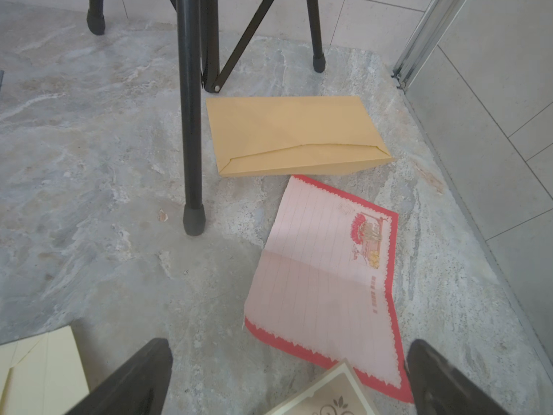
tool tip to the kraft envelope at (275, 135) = 243 millimeters.
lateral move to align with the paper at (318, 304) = Right by 28 millimeters.
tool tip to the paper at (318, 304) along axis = 94 millimeters.
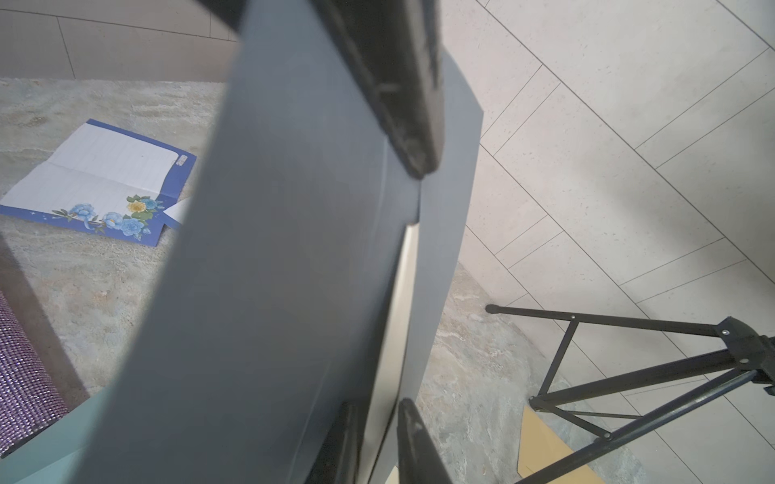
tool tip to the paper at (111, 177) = 433 millimeters.
